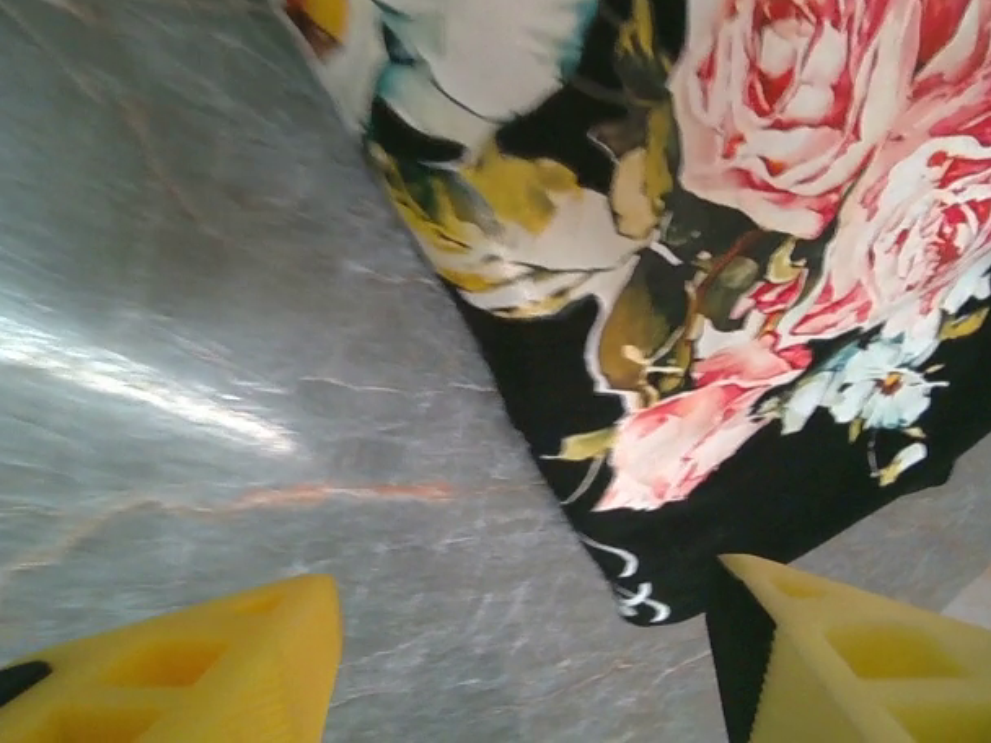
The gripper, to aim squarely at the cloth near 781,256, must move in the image up.
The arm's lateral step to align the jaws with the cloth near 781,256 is 5.0 centimetres right.
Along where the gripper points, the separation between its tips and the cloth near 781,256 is 5.2 centimetres.
